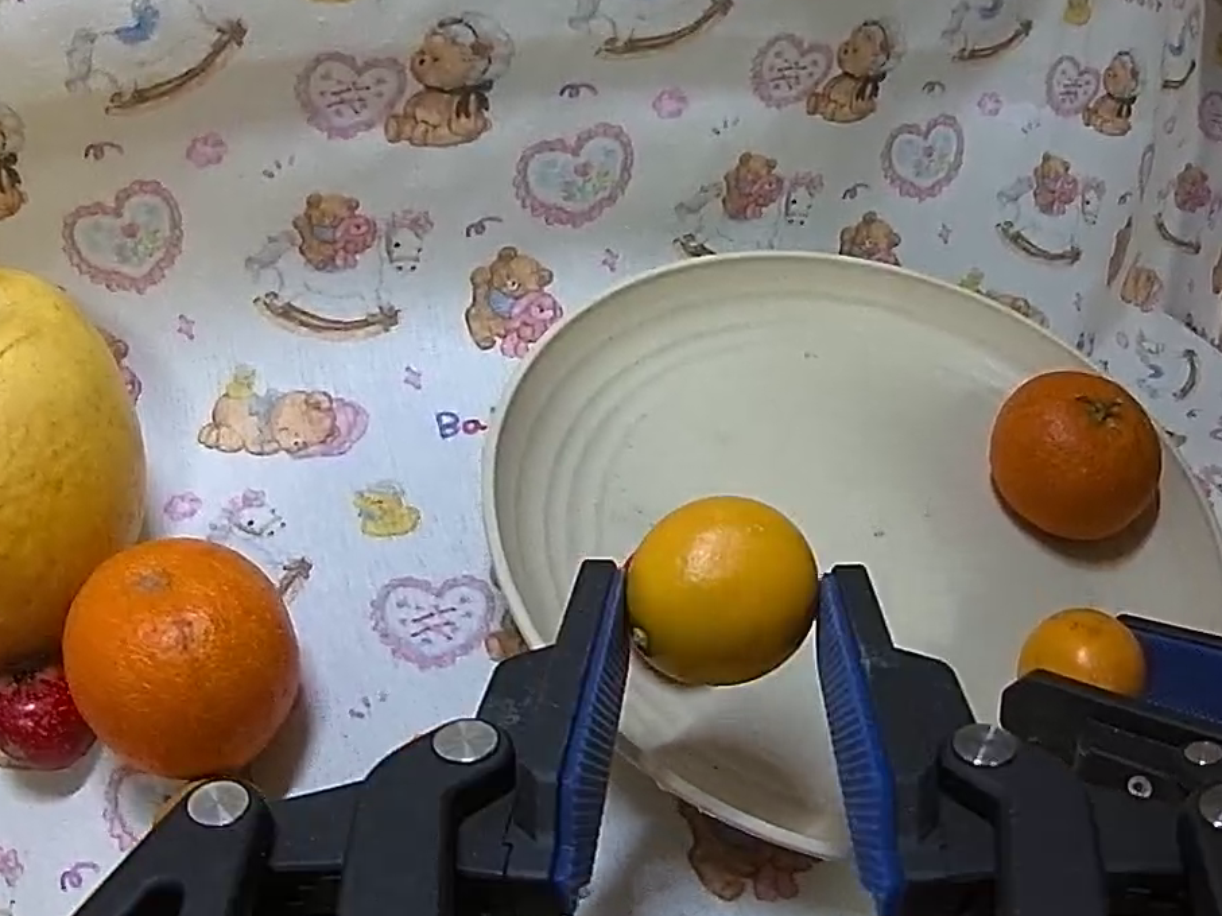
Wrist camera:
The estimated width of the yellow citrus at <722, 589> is 3 cm.
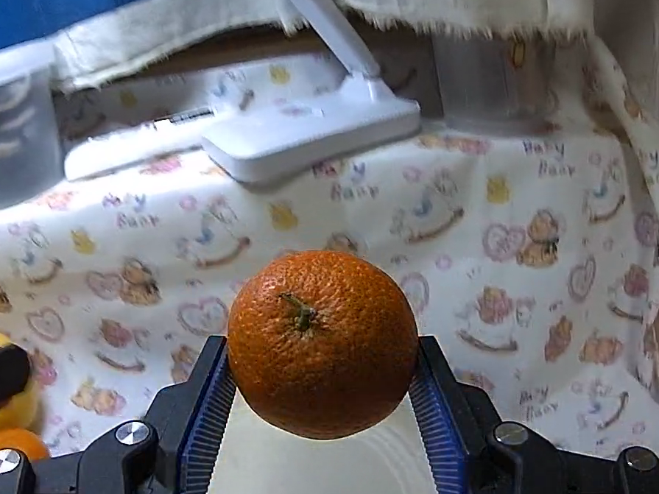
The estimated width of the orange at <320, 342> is 5 cm.
